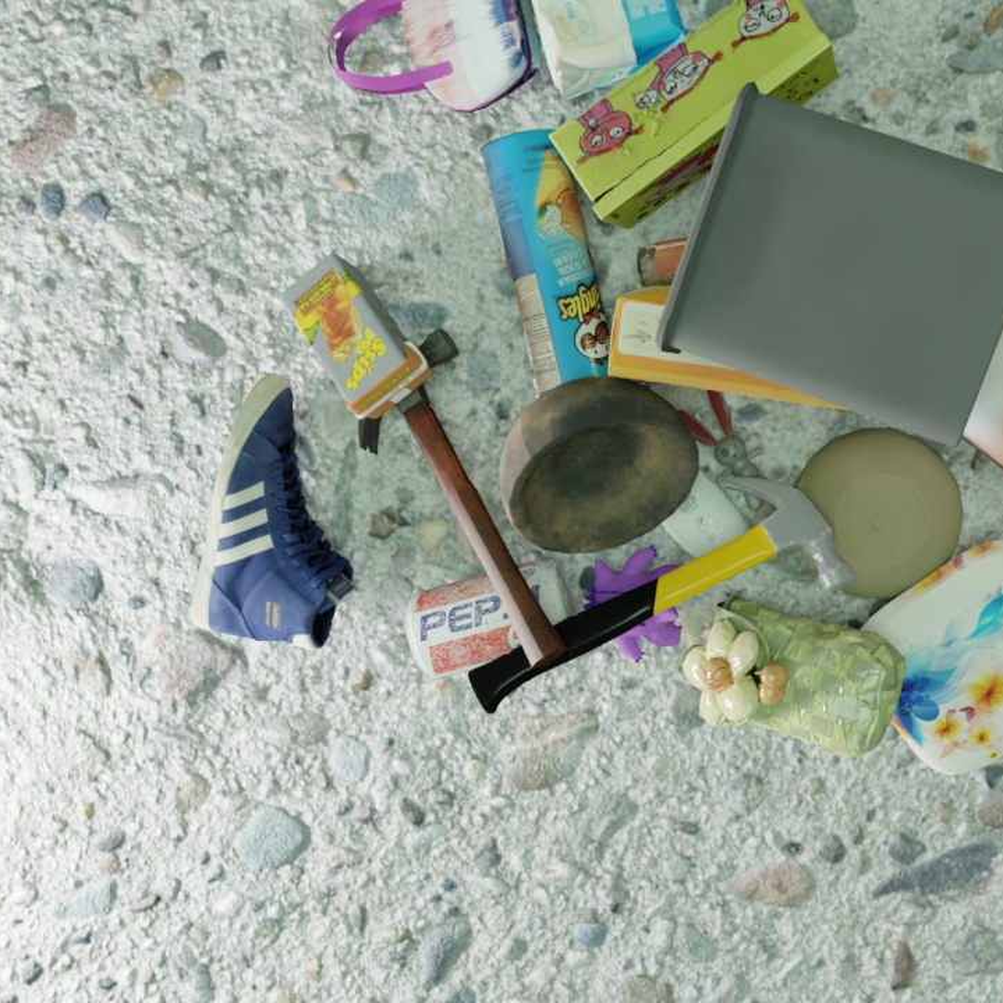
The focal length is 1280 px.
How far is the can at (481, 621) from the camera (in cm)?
111.1
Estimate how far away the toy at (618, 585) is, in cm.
111.7
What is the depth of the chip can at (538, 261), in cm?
107.2
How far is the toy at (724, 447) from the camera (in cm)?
111.0
